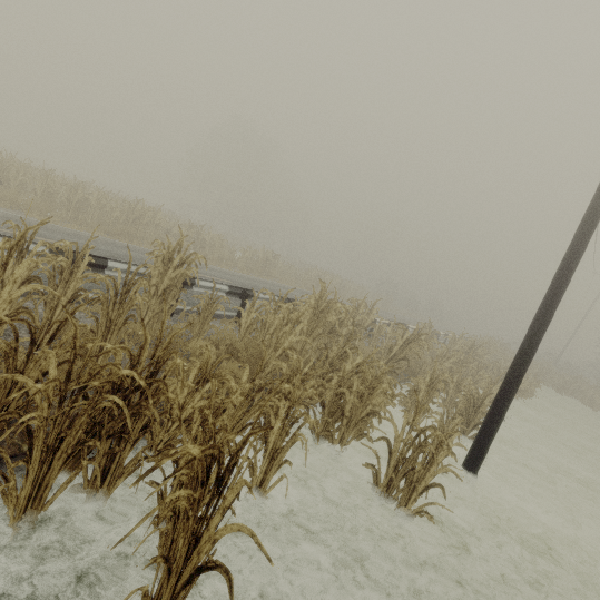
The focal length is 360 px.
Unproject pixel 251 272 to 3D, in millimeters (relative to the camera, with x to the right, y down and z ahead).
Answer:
(-3129, -1856, 22789)

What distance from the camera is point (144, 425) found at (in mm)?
3382

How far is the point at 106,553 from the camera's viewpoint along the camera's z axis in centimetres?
317

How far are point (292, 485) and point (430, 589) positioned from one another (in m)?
1.93

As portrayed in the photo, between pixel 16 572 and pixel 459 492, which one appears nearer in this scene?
pixel 16 572

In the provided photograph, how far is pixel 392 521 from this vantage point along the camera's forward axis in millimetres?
5038

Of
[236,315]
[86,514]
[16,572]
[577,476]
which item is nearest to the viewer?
[16,572]

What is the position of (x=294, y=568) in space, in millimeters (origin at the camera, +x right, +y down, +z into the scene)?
(-54, 2710, 3795)

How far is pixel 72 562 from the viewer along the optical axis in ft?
9.86

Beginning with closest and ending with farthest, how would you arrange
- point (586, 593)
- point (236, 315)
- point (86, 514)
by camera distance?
point (86, 514), point (586, 593), point (236, 315)

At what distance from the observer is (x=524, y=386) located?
17.3 m

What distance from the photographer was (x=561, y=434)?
16.2 metres

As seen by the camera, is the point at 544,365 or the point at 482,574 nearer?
the point at 482,574

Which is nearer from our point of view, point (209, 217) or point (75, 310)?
point (75, 310)

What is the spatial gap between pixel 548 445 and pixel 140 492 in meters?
14.8

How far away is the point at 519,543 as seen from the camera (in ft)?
19.8

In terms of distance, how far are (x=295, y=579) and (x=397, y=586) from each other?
129cm

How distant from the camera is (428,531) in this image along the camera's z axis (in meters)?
5.30
